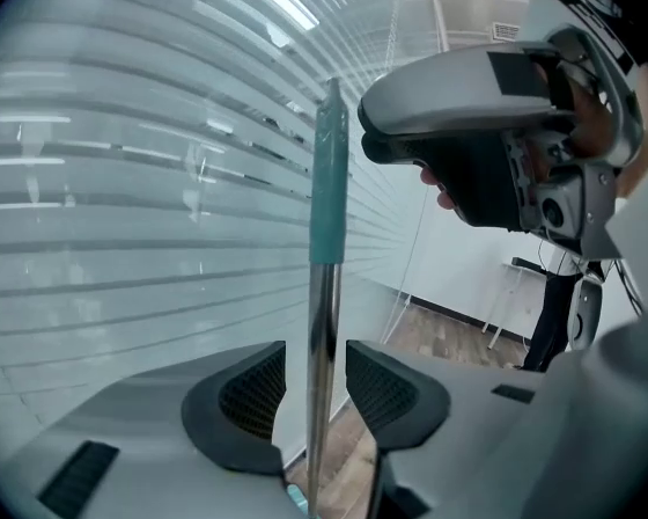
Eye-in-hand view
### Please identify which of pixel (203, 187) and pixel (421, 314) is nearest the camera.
pixel (203, 187)

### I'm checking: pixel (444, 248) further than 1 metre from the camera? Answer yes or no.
yes

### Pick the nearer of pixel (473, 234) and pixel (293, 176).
pixel (293, 176)

